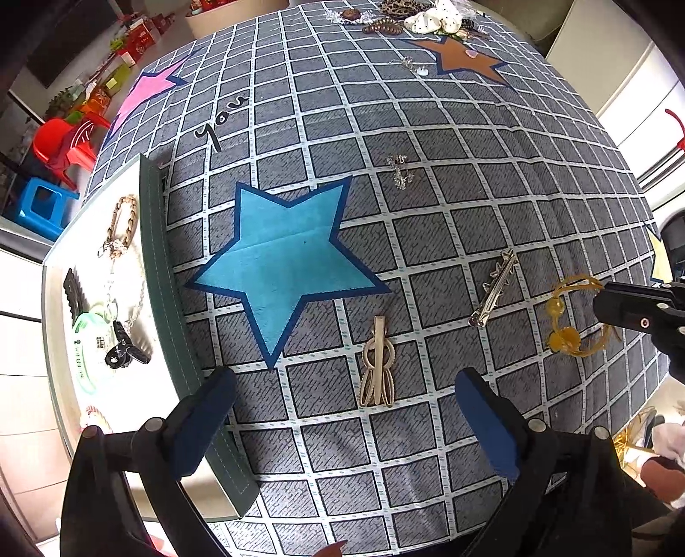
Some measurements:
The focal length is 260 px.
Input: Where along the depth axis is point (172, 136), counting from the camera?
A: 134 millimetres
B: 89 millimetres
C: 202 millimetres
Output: C
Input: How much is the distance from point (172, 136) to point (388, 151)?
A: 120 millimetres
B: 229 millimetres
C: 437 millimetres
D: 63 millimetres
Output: B
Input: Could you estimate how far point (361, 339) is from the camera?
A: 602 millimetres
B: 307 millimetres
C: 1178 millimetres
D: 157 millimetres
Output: D
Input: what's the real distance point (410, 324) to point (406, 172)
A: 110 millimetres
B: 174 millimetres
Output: A
